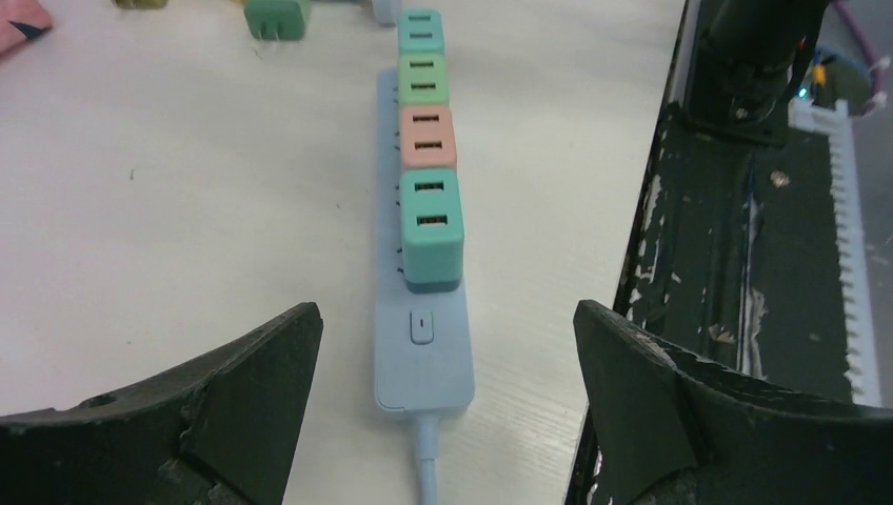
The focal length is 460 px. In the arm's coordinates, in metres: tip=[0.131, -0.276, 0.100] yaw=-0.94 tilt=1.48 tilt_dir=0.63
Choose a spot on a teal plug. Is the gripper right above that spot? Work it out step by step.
Teal plug: pixel (430, 228)
Spot straight below the gripper: (448, 373)
Gap right in the picture: about -0.008 m
Gap up in the picture: about 0.044 m
Picture right, in the arm's axes = (cos(yaw), sin(yaw)) = (cos(-0.94), sin(-0.94)) = (0.590, -0.808)
Picture up, in the arm's axes = (-sin(yaw), cos(yaw)) = (0.808, 0.590)
Move = gap right * picture right + gap up * picture up = -0.008 * (0.590, -0.808) + 0.044 * (0.808, 0.590) = (0.031, 0.032) m
Target = tip + move = (0.131, -0.276) + (0.031, 0.032) = (0.162, -0.244) m
Length of the move = sqrt(0.031^2 + 0.032^2) = 0.045 m
Lined up (within 0.02 m)? 0.045 >= 0.02, so no
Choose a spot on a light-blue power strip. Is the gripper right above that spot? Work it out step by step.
Light-blue power strip: pixel (424, 363)
Spot straight below the gripper: (448, 373)
Gap right in the picture: about -0.011 m
Gap up in the picture: about 0.004 m
Picture right, in the arm's axes = (cos(yaw), sin(yaw)) = (cos(-0.94), sin(-0.94)) = (0.590, -0.808)
Picture up, in the arm's axes = (-sin(yaw), cos(yaw)) = (0.808, 0.590)
Move = gap right * picture right + gap up * picture up = -0.011 * (0.590, -0.808) + 0.004 * (0.808, 0.590) = (-0.003, 0.011) m
Target = tip + move = (0.131, -0.276) + (-0.003, 0.011) = (0.128, -0.265) m
Length of the move = sqrt((-0.003)^2 + 0.011^2) = 0.011 m
Lined up (within 0.02 m)? 0.011 < 0.02, so yes
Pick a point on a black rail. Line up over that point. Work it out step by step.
Black rail: pixel (737, 263)
Spot straight below the gripper: (448, 373)
Gap right in the picture: about 0.169 m
Gap up in the picture: about 0.074 m
Picture right, in the arm's axes = (cos(yaw), sin(yaw)) = (cos(-0.94), sin(-0.94)) = (0.590, -0.808)
Picture up, in the arm's axes = (-sin(yaw), cos(yaw)) = (0.808, 0.590)
Move = gap right * picture right + gap up * picture up = 0.169 * (0.590, -0.808) + 0.074 * (0.808, 0.590) = (0.160, -0.093) m
Target = tip + move = (0.131, -0.276) + (0.160, -0.093) = (0.291, -0.369) m
Length of the move = sqrt(0.160^2 + (-0.093)^2) = 0.185 m
Lined up before moving (within 0.02 m)? 0.185 >= 0.02, so no
